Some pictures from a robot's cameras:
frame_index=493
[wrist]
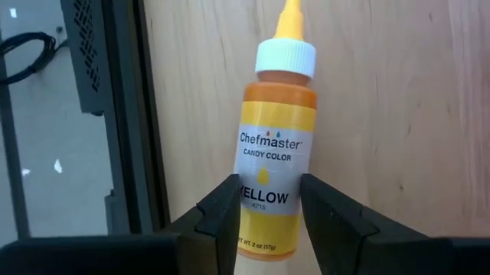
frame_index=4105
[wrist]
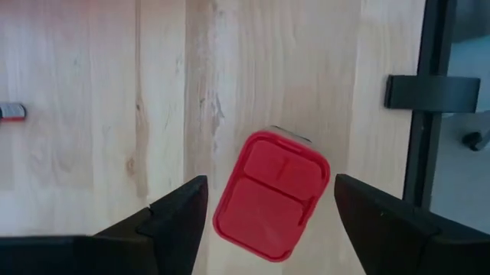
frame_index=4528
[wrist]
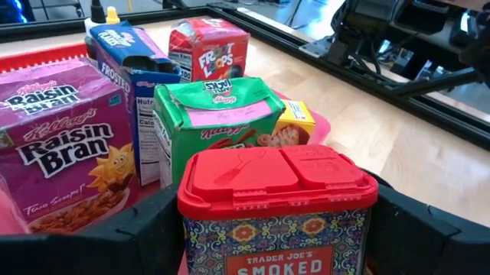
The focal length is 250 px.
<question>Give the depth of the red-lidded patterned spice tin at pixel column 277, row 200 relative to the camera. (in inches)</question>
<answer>approx. 2.8in</answer>
